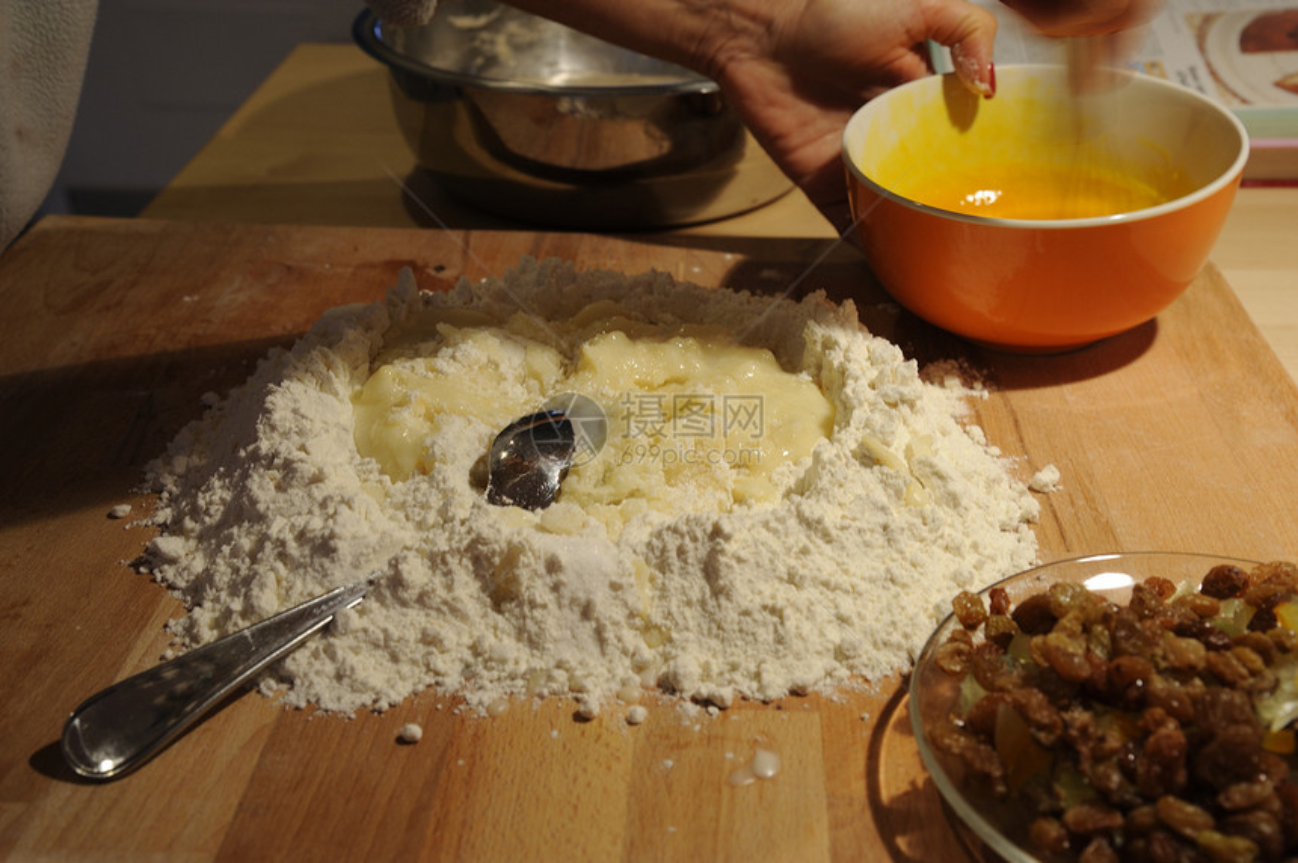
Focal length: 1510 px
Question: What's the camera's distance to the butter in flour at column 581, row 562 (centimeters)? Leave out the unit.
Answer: 49.2

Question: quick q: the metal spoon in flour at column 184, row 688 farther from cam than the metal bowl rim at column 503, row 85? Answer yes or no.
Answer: no

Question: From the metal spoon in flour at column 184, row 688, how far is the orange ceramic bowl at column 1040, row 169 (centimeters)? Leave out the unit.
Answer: 41.6

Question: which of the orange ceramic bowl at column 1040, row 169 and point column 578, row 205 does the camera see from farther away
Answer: point column 578, row 205

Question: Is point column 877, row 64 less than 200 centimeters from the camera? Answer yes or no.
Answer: yes

